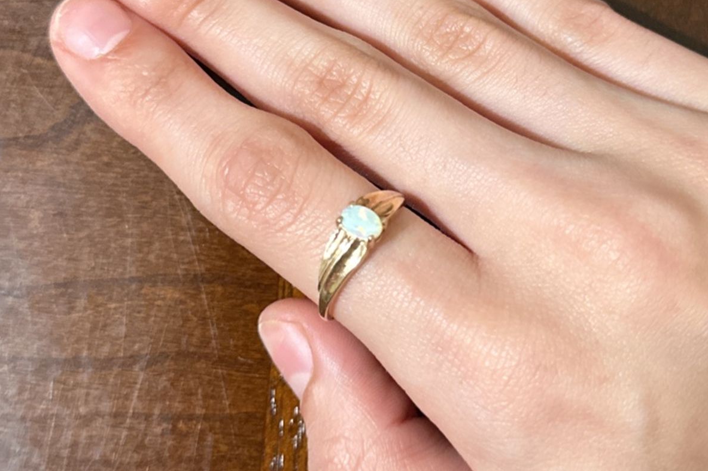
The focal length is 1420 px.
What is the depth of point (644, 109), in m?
0.215
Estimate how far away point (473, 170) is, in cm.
20.3
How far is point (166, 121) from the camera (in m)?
0.203
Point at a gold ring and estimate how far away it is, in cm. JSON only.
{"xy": [353, 241], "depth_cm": 19.5}
